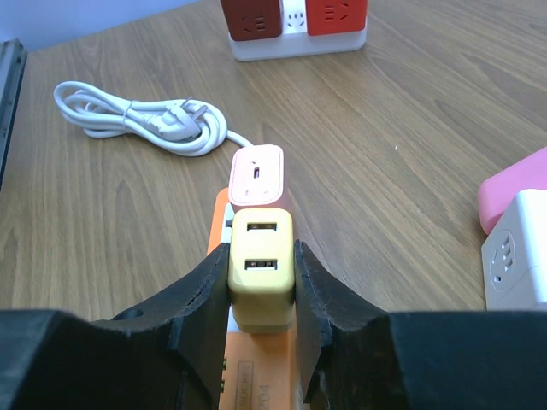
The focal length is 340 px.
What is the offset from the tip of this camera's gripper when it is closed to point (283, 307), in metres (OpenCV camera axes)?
(0.008, 0.020, -0.016)

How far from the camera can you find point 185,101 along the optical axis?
290mm

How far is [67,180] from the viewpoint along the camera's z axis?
0.30m

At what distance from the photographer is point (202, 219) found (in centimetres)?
25.1

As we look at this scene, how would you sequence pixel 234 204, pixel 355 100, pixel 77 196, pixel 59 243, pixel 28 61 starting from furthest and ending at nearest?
pixel 28 61
pixel 355 100
pixel 77 196
pixel 59 243
pixel 234 204

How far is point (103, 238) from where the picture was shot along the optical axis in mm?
252

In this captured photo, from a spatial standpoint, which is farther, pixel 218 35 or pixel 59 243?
pixel 218 35

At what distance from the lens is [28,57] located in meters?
0.48

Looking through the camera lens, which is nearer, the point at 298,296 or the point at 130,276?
the point at 298,296

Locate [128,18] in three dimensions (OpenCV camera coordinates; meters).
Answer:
(-0.246, -0.318, 0.561)

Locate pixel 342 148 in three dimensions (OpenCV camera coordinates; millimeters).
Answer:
(55, -49, 278)

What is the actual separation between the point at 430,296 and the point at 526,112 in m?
0.20

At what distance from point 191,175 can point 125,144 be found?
89mm

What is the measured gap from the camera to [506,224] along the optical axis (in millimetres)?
170

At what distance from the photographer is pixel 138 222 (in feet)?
0.84

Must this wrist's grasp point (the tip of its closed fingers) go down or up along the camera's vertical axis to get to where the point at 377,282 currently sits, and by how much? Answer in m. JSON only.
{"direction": "down", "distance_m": 0.026}

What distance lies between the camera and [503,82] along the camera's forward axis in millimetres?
304

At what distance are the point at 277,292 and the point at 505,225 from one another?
128 mm

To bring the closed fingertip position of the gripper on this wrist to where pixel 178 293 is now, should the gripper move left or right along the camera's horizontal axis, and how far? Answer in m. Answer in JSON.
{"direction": "left", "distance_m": 0.021}

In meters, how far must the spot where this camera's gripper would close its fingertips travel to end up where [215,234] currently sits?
0.06

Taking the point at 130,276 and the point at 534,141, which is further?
the point at 534,141

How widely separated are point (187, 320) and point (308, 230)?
166mm

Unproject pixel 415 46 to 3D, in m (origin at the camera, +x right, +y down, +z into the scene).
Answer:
(0.151, -0.173, 0.360)

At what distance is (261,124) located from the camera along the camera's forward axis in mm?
312

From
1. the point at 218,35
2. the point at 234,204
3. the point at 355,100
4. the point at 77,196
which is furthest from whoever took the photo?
the point at 218,35

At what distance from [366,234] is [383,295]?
0.04 m

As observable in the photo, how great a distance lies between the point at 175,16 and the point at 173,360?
0.56 m
